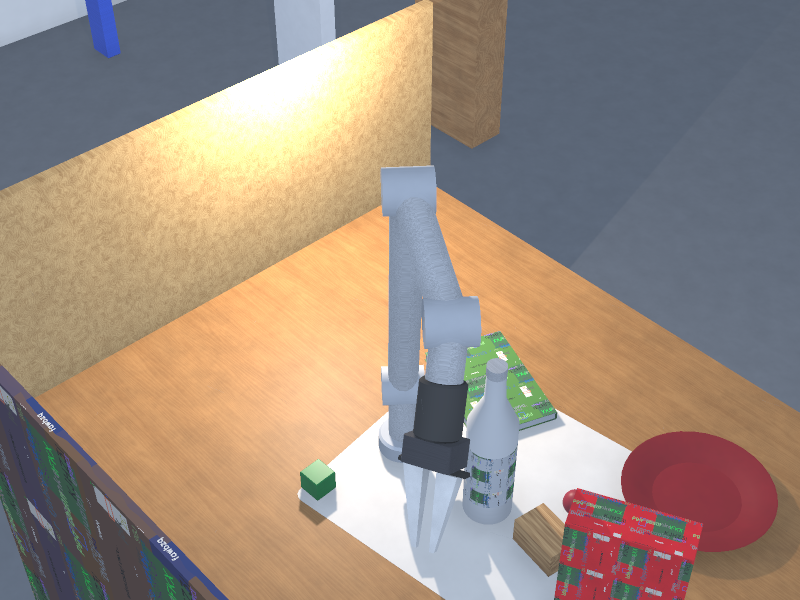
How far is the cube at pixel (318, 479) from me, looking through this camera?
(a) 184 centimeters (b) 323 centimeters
(a)
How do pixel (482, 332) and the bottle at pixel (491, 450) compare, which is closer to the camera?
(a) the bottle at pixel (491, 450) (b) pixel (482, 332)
(a)
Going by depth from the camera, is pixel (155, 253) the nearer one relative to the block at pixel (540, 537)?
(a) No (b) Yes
(a)
